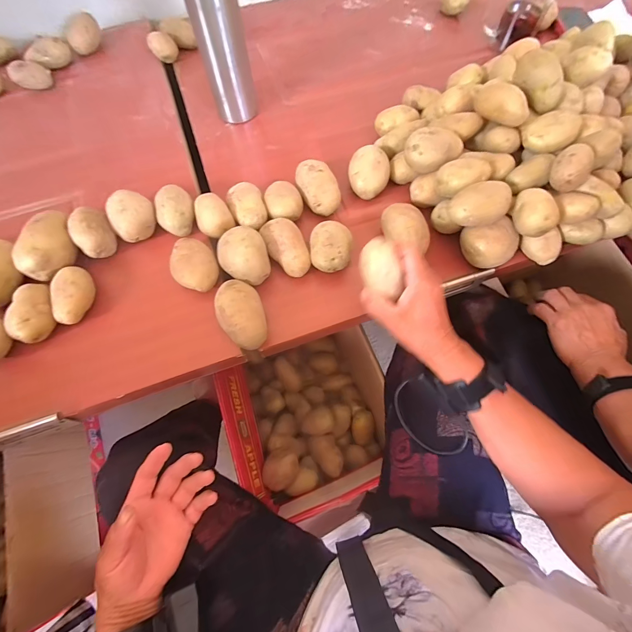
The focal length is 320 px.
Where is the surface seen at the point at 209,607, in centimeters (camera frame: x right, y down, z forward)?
(-10.8, 29.6, 32.4)

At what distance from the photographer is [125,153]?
52.8 cm

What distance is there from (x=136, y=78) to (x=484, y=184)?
2.124 feet

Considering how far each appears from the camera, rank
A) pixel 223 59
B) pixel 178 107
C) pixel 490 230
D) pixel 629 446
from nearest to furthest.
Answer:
pixel 629 446 < pixel 490 230 < pixel 223 59 < pixel 178 107

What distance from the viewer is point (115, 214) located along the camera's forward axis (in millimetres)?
418

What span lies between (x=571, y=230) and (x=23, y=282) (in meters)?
0.72

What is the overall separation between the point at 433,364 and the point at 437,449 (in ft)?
0.58

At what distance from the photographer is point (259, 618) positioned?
1.104 feet

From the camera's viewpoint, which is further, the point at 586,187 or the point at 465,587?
the point at 586,187

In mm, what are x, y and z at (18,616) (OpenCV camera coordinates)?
(-405, 408, 433)

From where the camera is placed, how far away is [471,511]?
0.39 metres

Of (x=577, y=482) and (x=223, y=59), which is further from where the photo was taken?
(x=223, y=59)

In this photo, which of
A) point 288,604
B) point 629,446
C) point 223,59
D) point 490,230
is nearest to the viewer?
point 629,446

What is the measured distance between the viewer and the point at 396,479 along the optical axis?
44.2 cm

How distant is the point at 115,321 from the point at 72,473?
32.0 centimetres

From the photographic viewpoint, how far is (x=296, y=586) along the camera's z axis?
1.203 ft

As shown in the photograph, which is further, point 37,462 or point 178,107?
point 178,107

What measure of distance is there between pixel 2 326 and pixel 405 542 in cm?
53.0

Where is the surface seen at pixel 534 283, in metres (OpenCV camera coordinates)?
(0.562, -0.085, 0.818)

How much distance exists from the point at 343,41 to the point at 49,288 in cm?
70.0

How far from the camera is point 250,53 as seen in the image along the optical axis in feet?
2.06

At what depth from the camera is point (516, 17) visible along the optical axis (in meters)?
0.59

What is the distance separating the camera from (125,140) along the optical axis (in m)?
0.54
